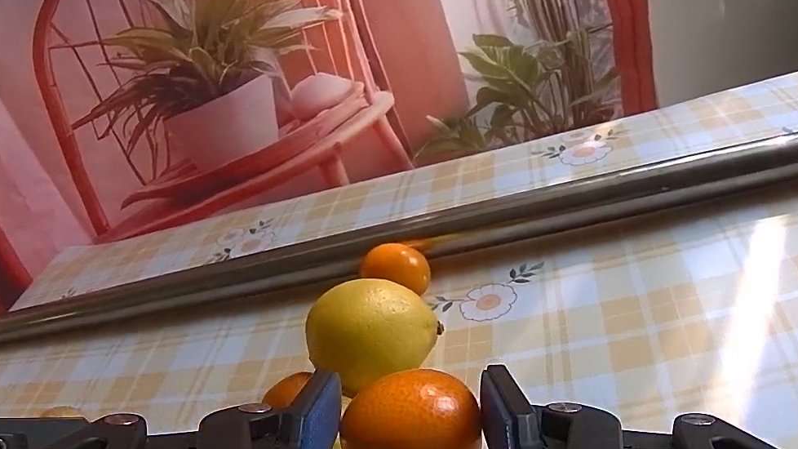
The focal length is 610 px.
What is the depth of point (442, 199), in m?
0.443
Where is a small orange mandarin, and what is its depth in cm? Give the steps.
Pixel: (395, 261)
Opposite edges: (366, 255), (430, 275)
Size in the image = sqrt((430 - 366)^2 + (275 - 255)^2) = 67 px
Real size ≈ 3.8 cm
Depth = focal length * real size / size in the image = 610 * 3.8 / 67 = 34.6 cm
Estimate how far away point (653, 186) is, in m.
0.327
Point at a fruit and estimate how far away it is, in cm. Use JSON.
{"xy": [408, 435], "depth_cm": 11.8}
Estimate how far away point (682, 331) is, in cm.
26.2
